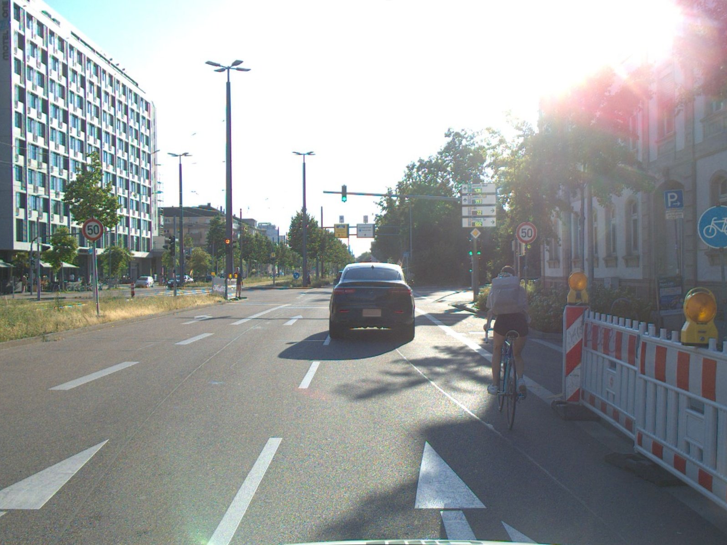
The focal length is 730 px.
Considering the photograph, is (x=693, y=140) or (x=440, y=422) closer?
(x=440, y=422)

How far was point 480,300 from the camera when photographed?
2816cm

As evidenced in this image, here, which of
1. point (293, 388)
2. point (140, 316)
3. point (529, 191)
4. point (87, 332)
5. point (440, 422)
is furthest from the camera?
point (529, 191)

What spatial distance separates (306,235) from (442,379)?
6593 centimetres

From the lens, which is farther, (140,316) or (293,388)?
(140,316)

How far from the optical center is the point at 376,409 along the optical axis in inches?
327

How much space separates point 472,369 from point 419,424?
177 inches

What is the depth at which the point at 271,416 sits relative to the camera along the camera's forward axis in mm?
7786

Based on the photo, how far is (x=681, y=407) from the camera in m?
5.23

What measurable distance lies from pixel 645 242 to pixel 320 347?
15115mm

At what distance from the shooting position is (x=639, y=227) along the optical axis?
26.2m

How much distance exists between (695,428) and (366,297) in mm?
11459

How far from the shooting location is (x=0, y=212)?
80.4 metres

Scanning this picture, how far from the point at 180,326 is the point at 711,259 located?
15154 mm

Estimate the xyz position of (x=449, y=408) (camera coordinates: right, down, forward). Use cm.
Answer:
(98, 148, 835)

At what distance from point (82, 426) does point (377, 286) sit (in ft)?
30.8

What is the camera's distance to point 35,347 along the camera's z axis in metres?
14.7

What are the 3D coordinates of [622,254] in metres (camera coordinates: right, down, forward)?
(10.01, -0.68, 28.11)

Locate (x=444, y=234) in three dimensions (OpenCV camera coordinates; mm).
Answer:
(8708, -3957, 78992)

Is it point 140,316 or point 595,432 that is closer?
point 595,432

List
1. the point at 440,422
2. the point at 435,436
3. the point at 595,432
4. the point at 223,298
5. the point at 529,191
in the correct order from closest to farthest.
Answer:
the point at 435,436 < the point at 595,432 < the point at 440,422 < the point at 529,191 < the point at 223,298

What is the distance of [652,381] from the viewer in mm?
5765

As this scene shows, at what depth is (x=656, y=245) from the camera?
24.9 metres
